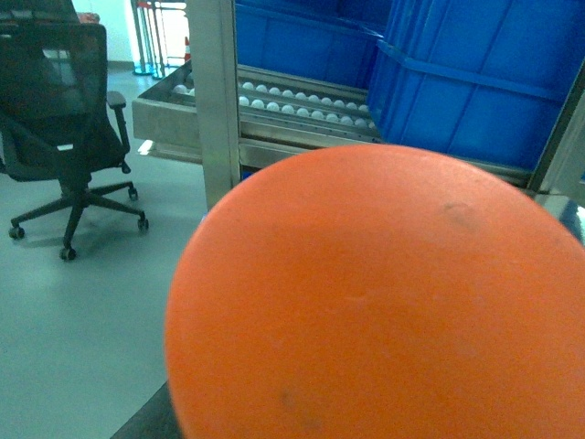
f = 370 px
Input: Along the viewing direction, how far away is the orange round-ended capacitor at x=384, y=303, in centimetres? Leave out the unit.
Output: 6.3
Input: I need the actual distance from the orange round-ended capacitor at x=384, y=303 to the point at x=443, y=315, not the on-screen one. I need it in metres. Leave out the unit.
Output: 0.010
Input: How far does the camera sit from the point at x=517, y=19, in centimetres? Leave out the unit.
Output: 62.0
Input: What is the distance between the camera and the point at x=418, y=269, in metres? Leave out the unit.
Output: 0.067
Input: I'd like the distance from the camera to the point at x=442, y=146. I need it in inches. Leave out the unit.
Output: 29.4
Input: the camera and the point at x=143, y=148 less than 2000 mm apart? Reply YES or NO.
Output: YES
